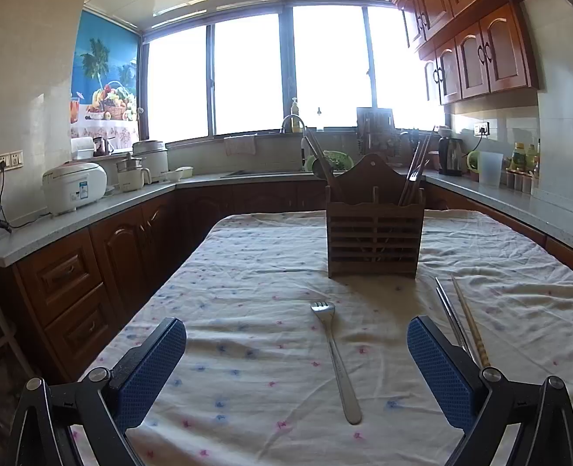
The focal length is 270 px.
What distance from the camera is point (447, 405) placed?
0.207 feet

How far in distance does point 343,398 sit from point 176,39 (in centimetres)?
271.2

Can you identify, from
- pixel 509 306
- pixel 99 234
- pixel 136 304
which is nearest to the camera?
pixel 509 306

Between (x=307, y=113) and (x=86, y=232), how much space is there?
5.551 feet

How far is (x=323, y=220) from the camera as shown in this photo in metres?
0.679

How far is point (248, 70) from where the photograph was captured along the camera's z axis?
1.908 metres

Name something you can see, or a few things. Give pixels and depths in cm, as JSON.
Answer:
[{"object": "fork", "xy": [337, 360], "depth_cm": 23.6}, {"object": "holder", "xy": [373, 238], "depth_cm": 37.7}]

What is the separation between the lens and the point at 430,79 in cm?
151.0

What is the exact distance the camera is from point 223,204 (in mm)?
1470

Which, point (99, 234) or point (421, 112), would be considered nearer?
point (99, 234)

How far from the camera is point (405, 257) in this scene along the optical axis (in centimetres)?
37.8

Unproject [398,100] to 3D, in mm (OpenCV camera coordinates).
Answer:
(884, -1060, 1835)

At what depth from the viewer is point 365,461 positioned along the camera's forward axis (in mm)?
130

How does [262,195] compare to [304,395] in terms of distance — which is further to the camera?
[262,195]

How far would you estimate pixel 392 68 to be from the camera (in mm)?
1762

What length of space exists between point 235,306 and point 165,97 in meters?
2.345

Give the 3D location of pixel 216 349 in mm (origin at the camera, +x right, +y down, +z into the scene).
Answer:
(-75, 122, 259)

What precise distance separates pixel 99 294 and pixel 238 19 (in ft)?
7.477
